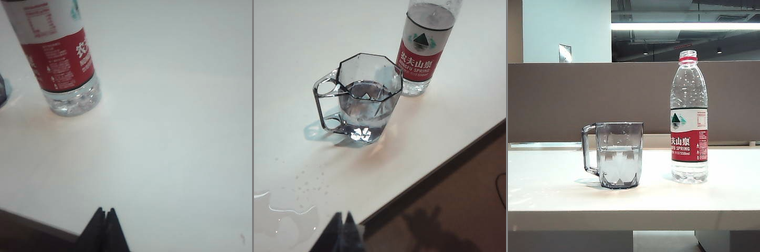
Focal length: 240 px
Query: vertical distance from gripper axis to the bottle @ (424, 49) (end-effector frame)?
Result: 0.011 m up.
Query: Which way to the bottle @ (424, 49) from the tool tip, left or right?
Result: Right.
Query: If I wanted my jaws lined up with the mug @ (365, 100), how far would I slide sideways?
Result: 0.006 m right.
Query: How far ahead, along the approach direction, is the bottle @ (424, 49) from the gripper fingers?
Result: About 0.283 m.
